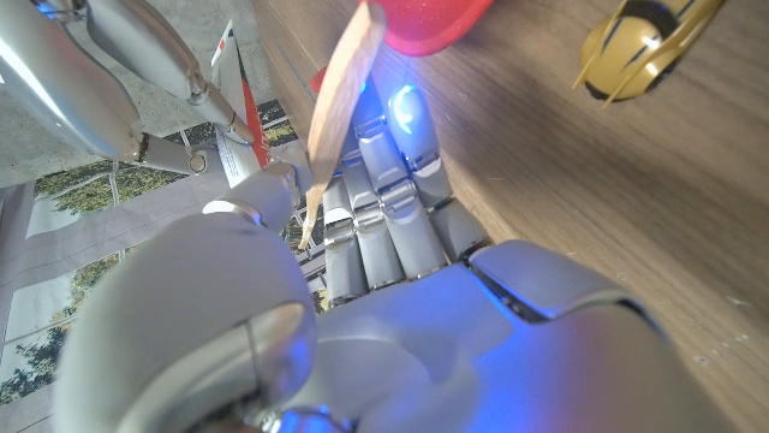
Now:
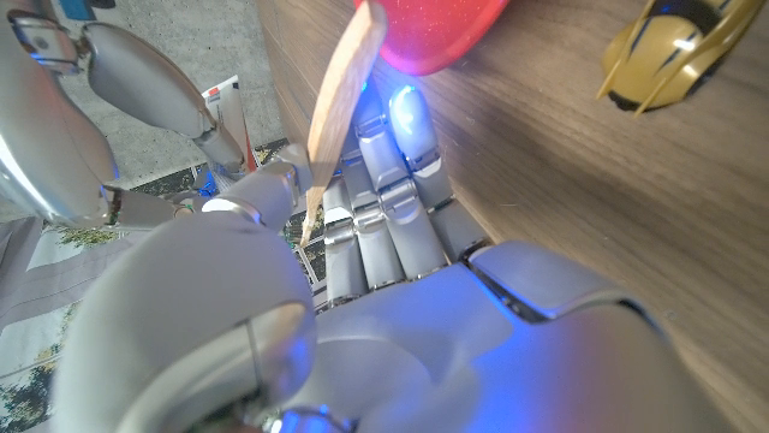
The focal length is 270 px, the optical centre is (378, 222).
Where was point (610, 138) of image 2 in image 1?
[585, 122]
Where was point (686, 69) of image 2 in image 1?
[648, 66]
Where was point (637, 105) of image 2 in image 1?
[607, 96]
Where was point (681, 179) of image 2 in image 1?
[639, 162]
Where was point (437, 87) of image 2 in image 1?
[433, 61]
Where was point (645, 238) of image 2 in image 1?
[607, 212]
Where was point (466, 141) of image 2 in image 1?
[458, 116]
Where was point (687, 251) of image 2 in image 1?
[639, 224]
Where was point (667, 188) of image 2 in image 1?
[627, 169]
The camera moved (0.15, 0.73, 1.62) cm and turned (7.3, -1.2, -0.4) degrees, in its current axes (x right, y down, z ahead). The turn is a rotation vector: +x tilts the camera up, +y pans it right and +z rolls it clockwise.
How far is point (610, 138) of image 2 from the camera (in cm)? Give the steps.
In image 1: (585, 122)
Lens distortion: small, but non-square pixels can throw off triangulation
Estimated depth ≈ 12.7 cm
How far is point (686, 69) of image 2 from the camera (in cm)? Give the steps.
In image 1: (648, 66)
Lens distortion: small, but non-square pixels can throw off triangulation
Estimated depth ≈ 9.2 cm
